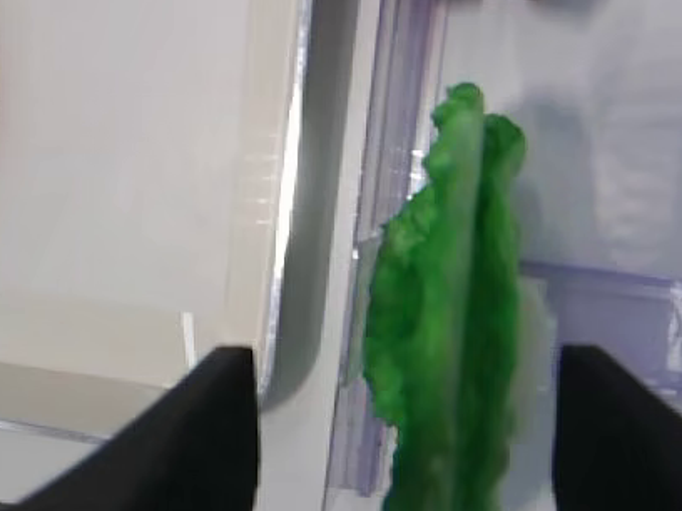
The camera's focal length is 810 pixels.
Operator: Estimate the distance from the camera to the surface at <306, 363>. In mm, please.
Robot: ~255mm
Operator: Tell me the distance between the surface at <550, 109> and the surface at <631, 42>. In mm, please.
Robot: ~29mm
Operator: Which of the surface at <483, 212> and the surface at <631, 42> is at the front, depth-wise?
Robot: the surface at <483, 212>
